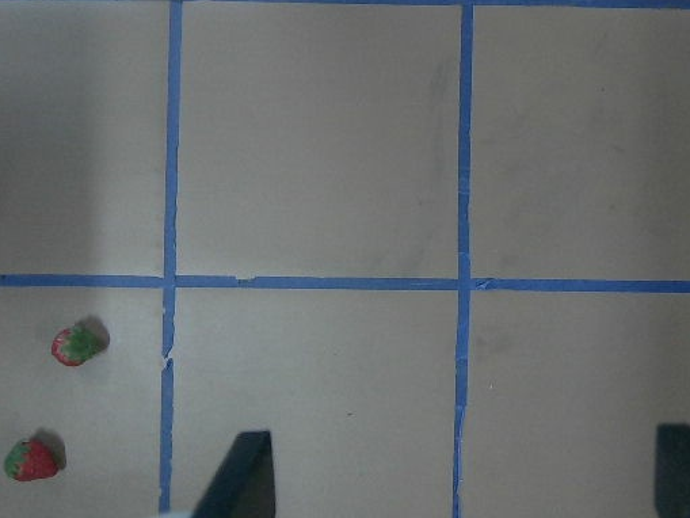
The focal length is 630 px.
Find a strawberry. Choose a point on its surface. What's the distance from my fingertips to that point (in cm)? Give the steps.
Where the fingertips would meet: at (460, 442), depth ≈ 16.0 cm
Strawberry: at (29, 461), depth ≈ 49.3 cm
Ahead = object depth - fingertip depth = 49.3 - 16.0 = 33.3 cm
Right of the fingertips ≈ -31.4 cm
Down from the fingertips ≈ 13.6 cm
Straight-line distance = √(ahead² + right² + down²) = √(33.3² + (-31.4)² + 13.6²) = 47.7 cm
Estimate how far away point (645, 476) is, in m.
0.528
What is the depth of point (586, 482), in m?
0.527
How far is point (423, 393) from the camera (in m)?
0.524
